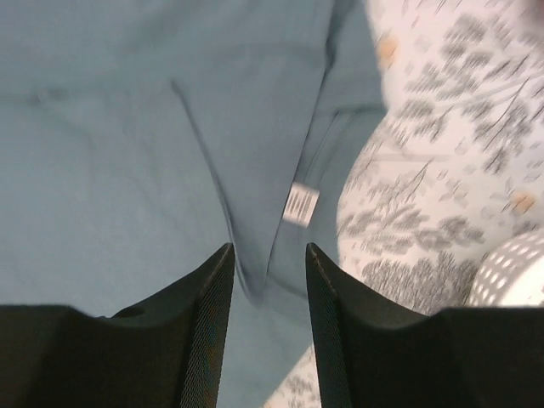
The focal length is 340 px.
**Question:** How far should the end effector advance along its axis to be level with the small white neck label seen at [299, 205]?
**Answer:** ~8.7 cm

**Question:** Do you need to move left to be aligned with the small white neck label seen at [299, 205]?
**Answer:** Nope

